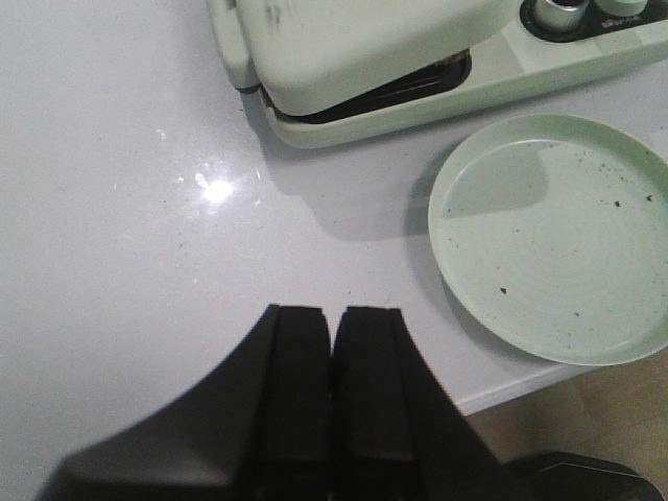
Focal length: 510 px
the surface at column 434, row 58 vs the surface at column 246, row 380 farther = The surface at column 434, row 58.
range to the surface at column 643, row 469 = 102cm.
the surface at column 434, row 58–the surface at column 643, row 469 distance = 107cm.
lens-to-surface at column 518, row 135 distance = 39cm.
